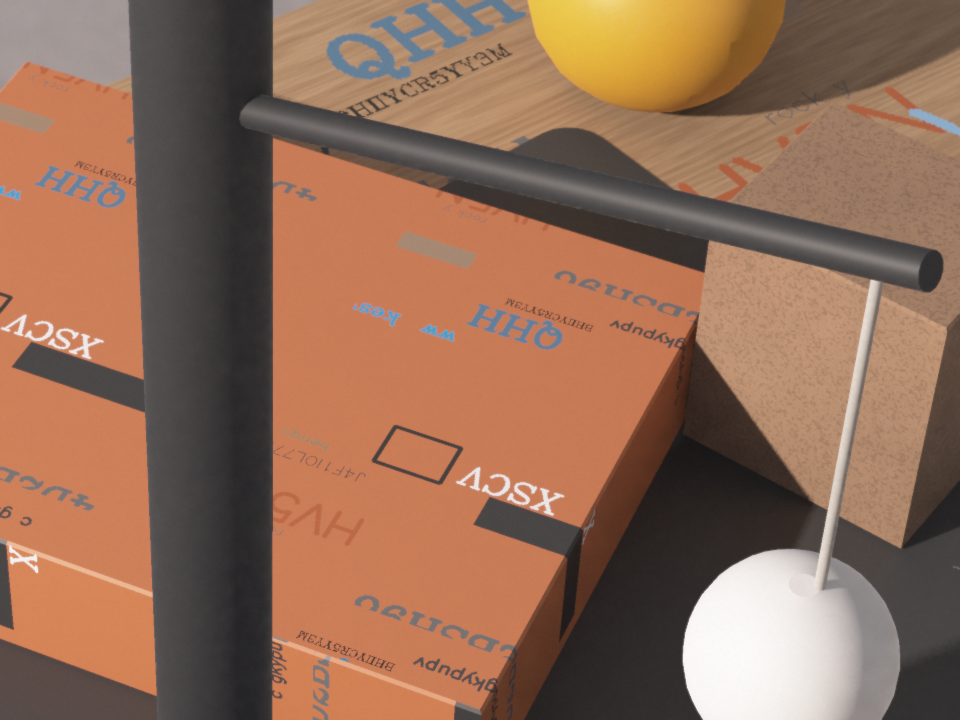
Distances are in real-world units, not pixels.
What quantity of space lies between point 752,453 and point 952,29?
0.22 meters

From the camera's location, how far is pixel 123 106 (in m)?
0.87

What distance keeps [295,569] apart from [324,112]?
26.3 cm

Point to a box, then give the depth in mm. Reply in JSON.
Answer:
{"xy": [811, 328], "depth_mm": 782}

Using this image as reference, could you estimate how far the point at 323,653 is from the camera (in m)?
0.72

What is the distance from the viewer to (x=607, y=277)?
825mm

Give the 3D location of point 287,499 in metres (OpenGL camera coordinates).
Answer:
(-0.049, -0.035, -0.759)

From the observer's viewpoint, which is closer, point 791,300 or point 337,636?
point 337,636

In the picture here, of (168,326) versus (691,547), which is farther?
(691,547)

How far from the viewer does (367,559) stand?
0.74m

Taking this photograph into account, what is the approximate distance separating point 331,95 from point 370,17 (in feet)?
0.14

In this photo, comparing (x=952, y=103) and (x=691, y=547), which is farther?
(x=952, y=103)

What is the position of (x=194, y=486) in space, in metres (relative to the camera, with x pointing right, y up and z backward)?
(-0.054, -0.024, -0.568)

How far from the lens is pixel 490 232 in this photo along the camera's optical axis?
83.6 cm

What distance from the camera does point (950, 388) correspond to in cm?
77.9

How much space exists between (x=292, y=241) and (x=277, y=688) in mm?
146

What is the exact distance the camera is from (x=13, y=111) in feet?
2.83

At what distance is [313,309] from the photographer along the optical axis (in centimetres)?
81.0
